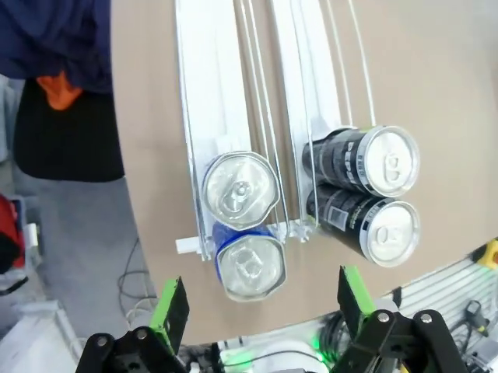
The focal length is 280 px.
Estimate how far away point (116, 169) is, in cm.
77.9
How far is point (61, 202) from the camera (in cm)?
111.1
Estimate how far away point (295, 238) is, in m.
0.347
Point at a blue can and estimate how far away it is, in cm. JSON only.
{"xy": [250, 258], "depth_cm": 18.8}
